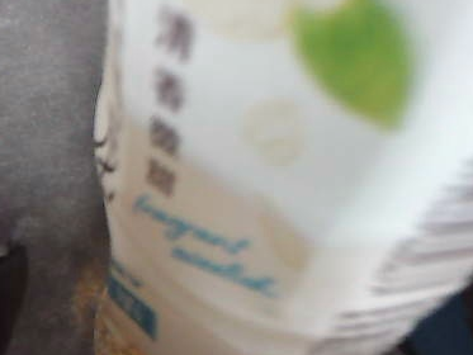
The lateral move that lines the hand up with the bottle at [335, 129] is 0.6 cm right.
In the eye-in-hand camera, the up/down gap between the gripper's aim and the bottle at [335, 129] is 5.5 cm up.
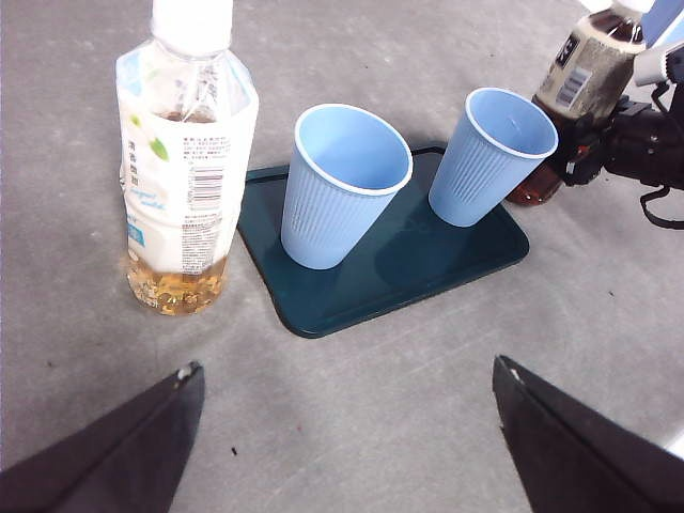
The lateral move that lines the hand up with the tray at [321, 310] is 2.3 cm left.
